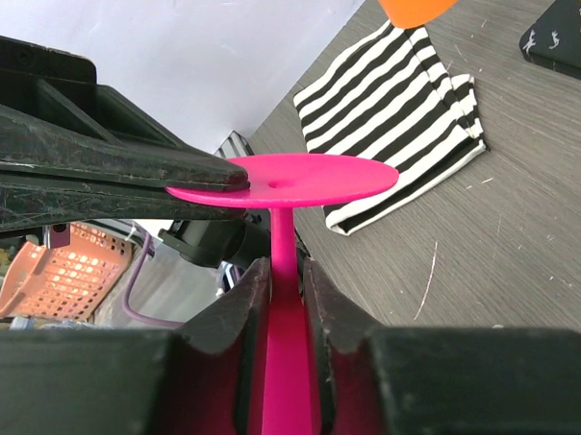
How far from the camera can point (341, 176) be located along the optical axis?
0.124m

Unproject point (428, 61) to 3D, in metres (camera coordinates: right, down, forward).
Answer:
(0.168, -0.189, 0.459)

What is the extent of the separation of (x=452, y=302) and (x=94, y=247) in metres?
0.723

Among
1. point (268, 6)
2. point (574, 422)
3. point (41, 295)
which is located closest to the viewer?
point (574, 422)

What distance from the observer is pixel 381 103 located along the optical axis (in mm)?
482

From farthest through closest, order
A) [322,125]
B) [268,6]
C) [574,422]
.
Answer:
[268,6] → [322,125] → [574,422]

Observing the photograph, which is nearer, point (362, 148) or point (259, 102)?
point (362, 148)

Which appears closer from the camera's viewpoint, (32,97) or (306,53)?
(32,97)

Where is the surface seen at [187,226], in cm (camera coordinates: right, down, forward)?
(-11.6, 1.0, 42.4)

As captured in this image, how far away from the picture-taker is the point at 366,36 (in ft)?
1.860

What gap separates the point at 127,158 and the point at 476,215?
330 mm

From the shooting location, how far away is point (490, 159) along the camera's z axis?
0.362 metres

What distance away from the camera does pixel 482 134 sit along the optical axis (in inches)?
14.62

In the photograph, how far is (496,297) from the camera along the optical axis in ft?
1.023

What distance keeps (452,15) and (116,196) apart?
0.504 meters

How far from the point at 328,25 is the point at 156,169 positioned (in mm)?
656

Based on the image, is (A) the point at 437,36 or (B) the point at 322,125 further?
(B) the point at 322,125

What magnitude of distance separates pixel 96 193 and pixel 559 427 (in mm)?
107

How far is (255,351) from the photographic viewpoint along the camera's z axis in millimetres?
80

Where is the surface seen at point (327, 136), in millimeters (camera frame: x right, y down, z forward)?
(52, -113, 531)

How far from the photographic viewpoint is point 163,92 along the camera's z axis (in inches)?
25.71

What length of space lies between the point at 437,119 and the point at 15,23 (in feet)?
1.907

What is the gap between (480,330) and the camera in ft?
0.111
